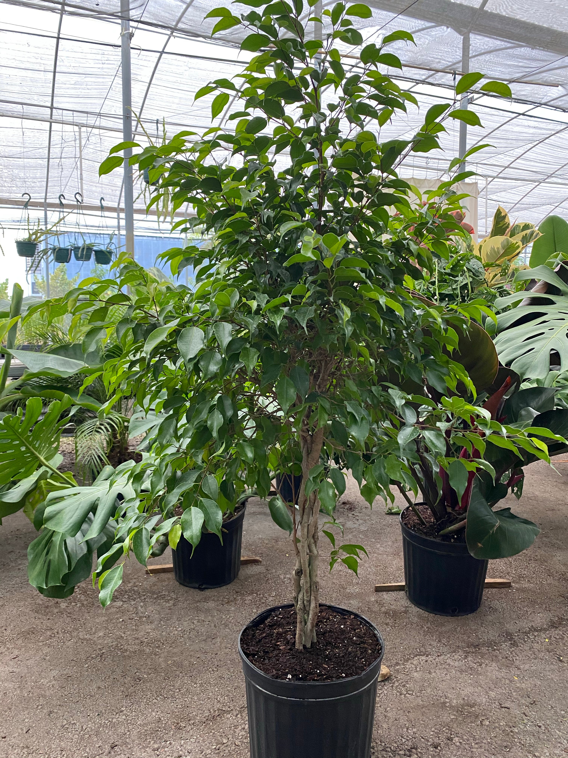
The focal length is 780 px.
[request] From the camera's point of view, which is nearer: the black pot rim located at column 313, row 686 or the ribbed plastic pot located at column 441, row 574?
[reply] black pot rim
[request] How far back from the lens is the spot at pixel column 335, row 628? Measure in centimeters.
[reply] 181.1
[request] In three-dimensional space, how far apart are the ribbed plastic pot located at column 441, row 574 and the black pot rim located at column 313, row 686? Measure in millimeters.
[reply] 842
